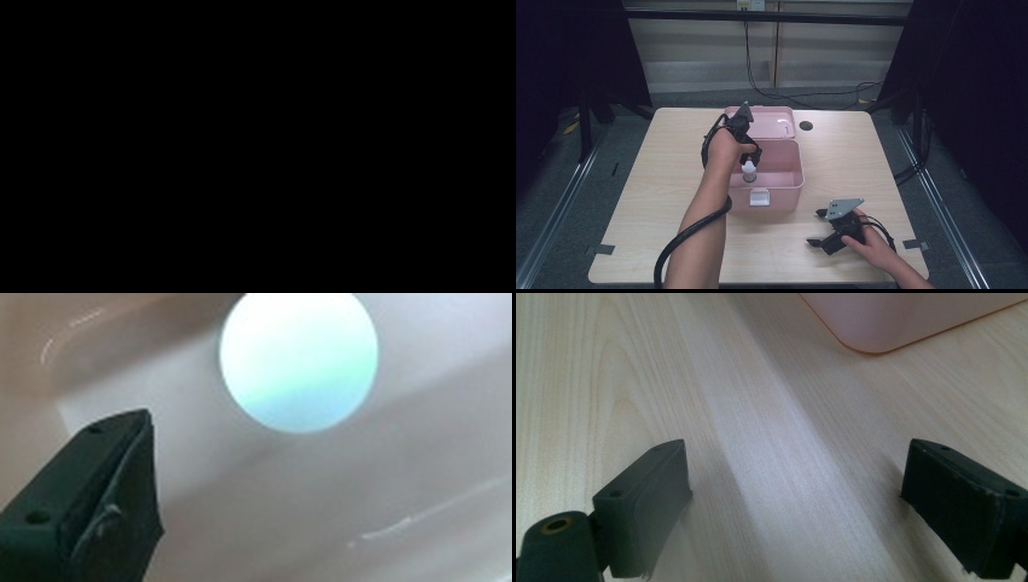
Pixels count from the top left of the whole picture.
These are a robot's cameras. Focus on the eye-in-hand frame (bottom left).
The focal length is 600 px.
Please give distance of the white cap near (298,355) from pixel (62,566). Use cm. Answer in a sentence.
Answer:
The 3D distance between the white cap near (298,355) and pixel (62,566) comes to 9.2 cm.
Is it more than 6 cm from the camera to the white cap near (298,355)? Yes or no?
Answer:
yes
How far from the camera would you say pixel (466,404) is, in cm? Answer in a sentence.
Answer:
The distance from the camera to pixel (466,404) is 21.2 cm.
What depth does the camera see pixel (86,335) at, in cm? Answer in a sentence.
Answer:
Pixel (86,335) sits 19.6 cm from the camera.
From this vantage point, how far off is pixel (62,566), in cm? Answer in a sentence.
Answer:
The z-distance from the camera to pixel (62,566) is 7.0 cm.
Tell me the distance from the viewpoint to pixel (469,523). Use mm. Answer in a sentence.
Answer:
The camera sees pixel (469,523) at a depth of 219 mm.
